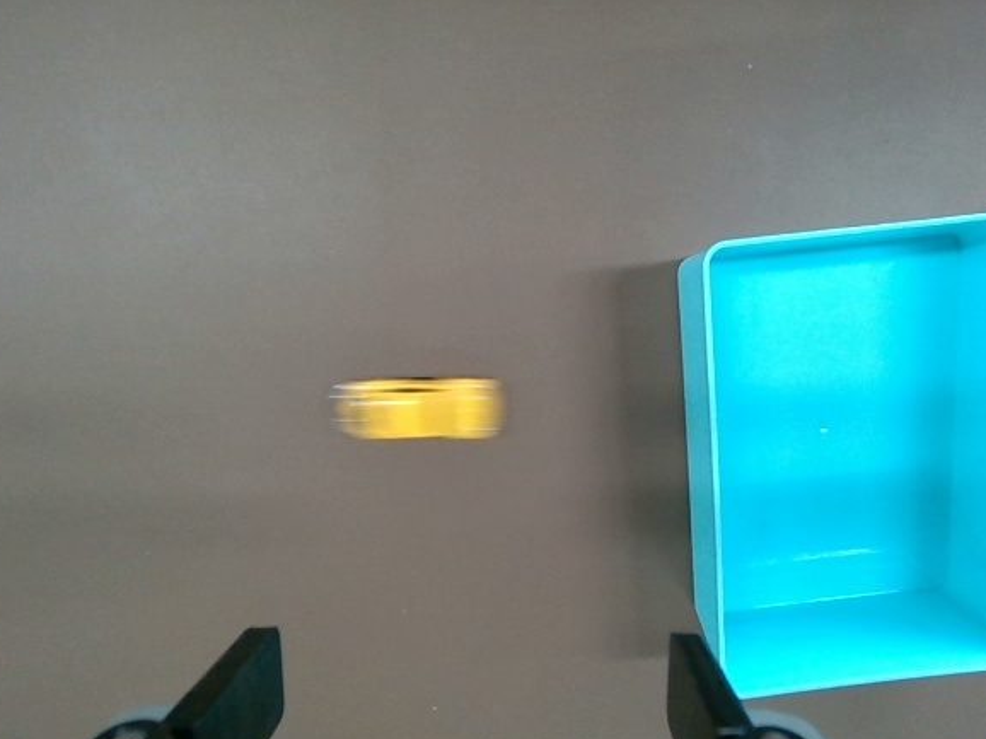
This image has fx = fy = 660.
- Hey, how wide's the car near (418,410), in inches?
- 1.9 inches.
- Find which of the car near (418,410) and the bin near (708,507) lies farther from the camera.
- The car.
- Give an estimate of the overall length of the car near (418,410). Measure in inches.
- 5.2 inches.
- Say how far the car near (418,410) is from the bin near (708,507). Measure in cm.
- 23.0 centimetres.
